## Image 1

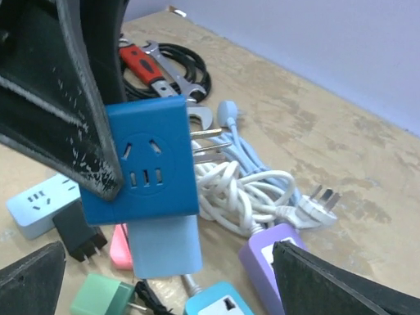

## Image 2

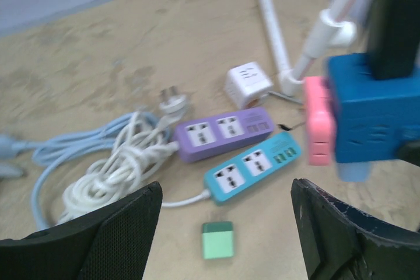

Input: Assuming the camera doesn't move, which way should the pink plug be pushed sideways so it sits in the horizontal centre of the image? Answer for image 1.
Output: Right.
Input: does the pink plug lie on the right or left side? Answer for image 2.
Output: Right.
